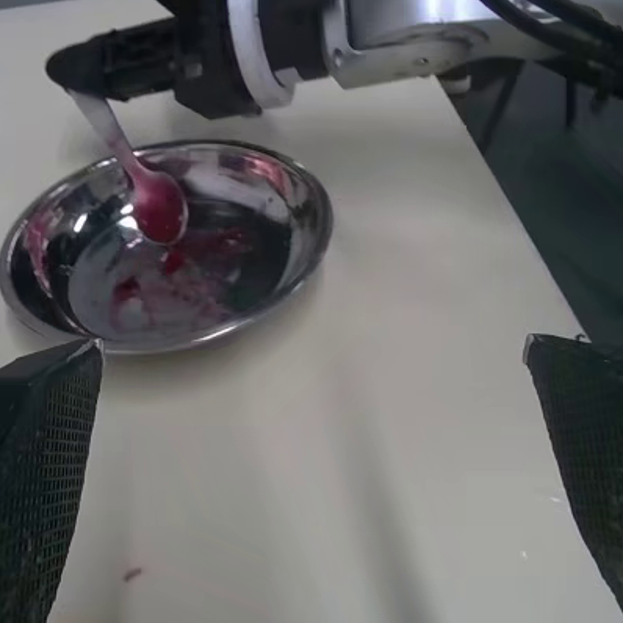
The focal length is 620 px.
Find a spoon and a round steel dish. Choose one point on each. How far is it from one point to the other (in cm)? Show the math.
Spoon: pixel (160, 215), depth ~ 28.1 cm
Round steel dish: pixel (80, 273), depth ~ 27.6 cm
Difference across the image ~ 4.4 cm
Depth difference = 28.1 - 27.6 = 0.5 cm
Total distance = sqrt(difference across the image**2 + depth difference**2) = sqrt(4.4**2 + 0.5**2) = 4.4 cm
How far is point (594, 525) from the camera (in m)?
0.08
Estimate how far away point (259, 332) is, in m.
0.25
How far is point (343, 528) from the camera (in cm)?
18.7
